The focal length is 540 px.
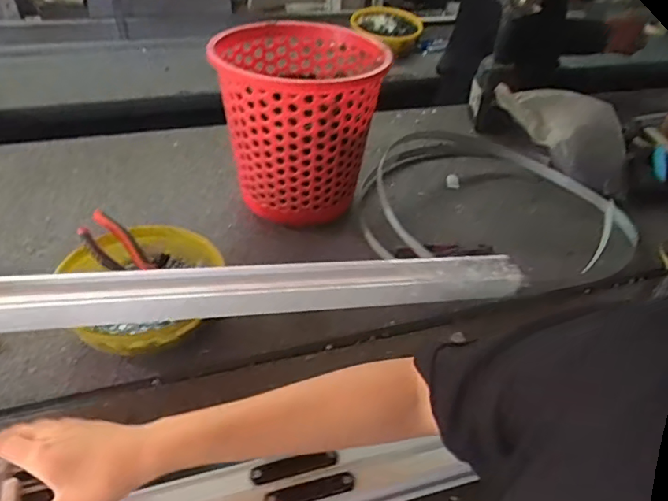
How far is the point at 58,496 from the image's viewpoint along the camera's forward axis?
403 mm

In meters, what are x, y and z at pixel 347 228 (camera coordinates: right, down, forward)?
(0.021, -0.035, 0.827)

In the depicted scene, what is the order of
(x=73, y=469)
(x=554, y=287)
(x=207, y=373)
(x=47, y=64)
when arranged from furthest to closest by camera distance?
(x=47, y=64) → (x=554, y=287) → (x=207, y=373) → (x=73, y=469)

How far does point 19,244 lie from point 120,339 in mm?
310

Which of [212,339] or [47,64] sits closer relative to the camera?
[212,339]

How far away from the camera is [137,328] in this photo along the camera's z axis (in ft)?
1.849

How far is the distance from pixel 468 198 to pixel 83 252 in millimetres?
599

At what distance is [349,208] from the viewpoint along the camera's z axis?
83.9 cm

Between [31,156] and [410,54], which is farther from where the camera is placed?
[410,54]

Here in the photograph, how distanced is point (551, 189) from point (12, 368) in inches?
33.39

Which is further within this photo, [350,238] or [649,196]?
[649,196]

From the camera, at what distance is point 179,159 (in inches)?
38.23

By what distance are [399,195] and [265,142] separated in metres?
0.261

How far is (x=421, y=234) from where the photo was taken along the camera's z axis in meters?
0.787

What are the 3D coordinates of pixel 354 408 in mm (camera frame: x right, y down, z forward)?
(17, 131, 444)

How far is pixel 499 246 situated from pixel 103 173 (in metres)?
0.664

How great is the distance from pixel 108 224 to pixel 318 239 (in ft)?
0.980

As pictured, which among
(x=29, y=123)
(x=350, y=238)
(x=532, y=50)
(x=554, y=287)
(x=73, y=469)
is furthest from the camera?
(x=29, y=123)

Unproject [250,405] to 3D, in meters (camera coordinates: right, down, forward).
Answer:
(-0.070, 0.128, 0.444)

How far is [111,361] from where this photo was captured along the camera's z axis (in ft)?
1.966

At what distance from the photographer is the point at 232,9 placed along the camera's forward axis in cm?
172.9

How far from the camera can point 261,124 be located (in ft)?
2.298

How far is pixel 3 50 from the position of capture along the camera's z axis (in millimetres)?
1607
